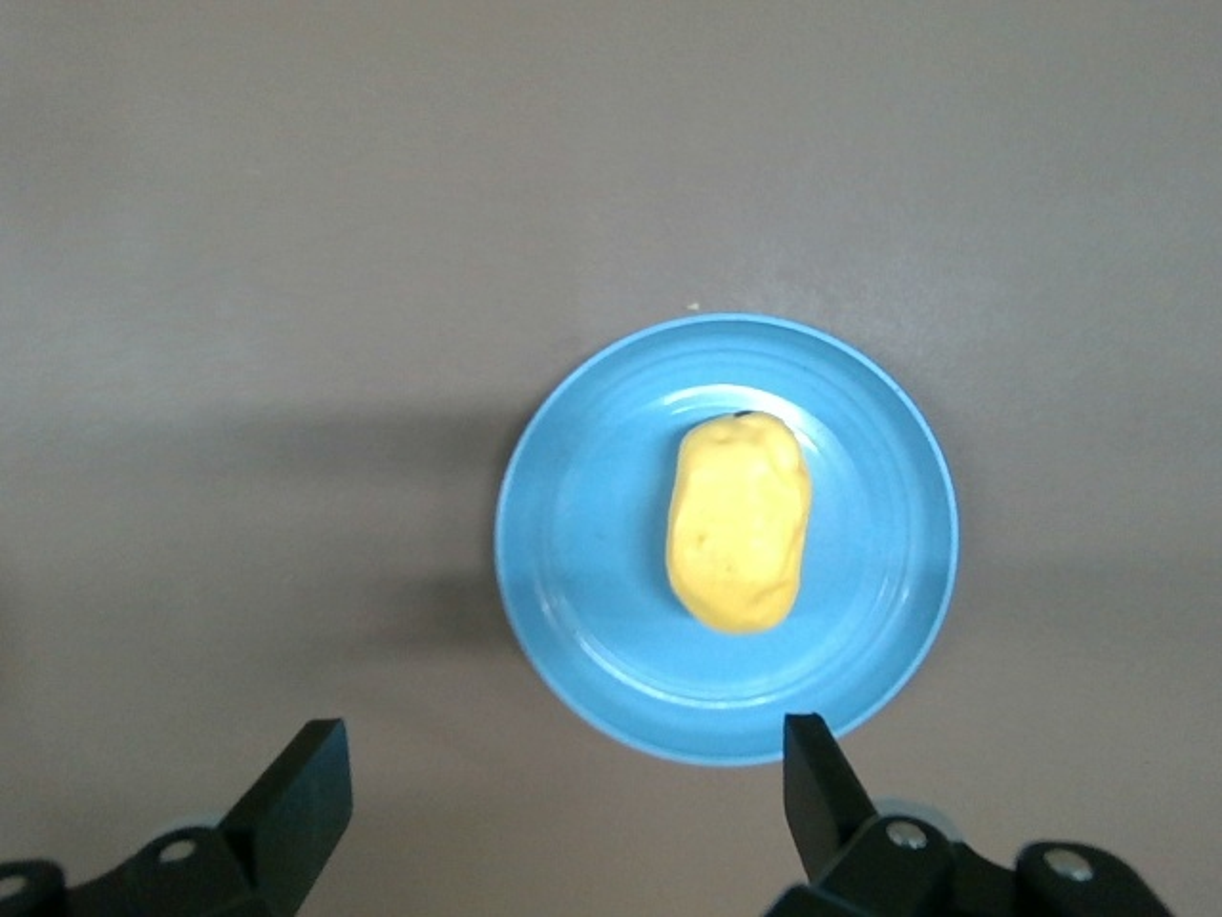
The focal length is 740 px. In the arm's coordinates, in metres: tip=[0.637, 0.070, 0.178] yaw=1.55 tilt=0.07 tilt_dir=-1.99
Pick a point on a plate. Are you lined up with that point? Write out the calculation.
Plate: pixel (575, 554)
Going straight down, the gripper lands at: (612, 561)
Gap right in the picture ≈ -0.016 m
Gap up in the picture ≈ 0.004 m
Picture right, in the arm's axes = (cos(yaw), sin(yaw)) = (cos(1.55), sin(1.55)) = (0.021, 1.000)
Picture up, in the arm's axes = (-sin(yaw), cos(yaw)) = (-1.000, 0.021)
Move = gap right * picture right + gap up * picture up = -0.016 * (0.021, 1.000) + 0.004 * (-1.000, 0.021) = (-0.004, -0.016) m
Target = tip + move = (0.637, 0.070) + (-0.004, -0.016) = (0.633, 0.054) m
Distance to move = sqrt((-0.004)^2 + (-0.016)^2) = 0.016 m
Lined up (within 0.02 m)? 0.016 < 0.02, so yes
